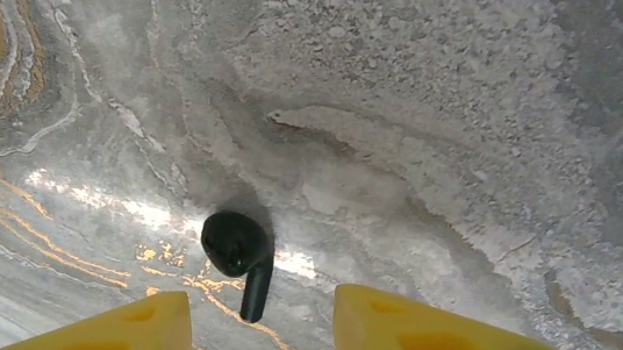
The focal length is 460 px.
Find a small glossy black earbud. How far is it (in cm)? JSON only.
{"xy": [237, 245], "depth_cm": 11.0}
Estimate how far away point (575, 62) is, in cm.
9.8
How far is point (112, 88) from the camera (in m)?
0.109
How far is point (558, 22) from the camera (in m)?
0.096
